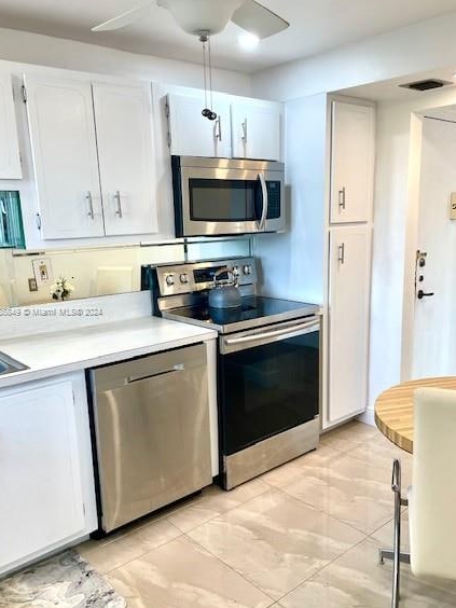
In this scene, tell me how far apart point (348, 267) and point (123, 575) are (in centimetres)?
212

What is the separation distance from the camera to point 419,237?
3.24 meters

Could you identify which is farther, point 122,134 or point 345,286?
point 345,286

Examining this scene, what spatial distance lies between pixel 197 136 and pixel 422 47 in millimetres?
1190

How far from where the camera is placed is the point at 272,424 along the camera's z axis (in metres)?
2.84

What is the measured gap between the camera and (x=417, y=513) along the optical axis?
1.40 meters

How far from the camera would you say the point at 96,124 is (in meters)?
2.37

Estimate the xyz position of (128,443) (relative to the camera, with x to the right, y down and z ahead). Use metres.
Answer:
(-0.45, 0.64, 2.26)

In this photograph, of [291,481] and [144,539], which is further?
[291,481]

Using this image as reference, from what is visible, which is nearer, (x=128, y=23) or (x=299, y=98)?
(x=128, y=23)

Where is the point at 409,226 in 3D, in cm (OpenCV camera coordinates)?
(114, -48, 310)

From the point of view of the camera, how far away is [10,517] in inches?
78.0

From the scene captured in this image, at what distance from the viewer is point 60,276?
264 centimetres

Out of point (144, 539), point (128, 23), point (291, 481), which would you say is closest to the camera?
point (128, 23)

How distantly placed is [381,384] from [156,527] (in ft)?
5.83

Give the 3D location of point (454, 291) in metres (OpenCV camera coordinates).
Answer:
(1.64, -0.09, 3.58)

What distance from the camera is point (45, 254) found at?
2.57 m

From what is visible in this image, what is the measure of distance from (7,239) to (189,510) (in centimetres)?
160

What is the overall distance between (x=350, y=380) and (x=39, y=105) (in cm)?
242

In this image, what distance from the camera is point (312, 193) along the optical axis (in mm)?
3011

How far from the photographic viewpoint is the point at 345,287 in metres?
3.16

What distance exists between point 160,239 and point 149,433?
1016mm

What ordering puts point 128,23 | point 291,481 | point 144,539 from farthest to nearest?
point 291,481 → point 144,539 → point 128,23
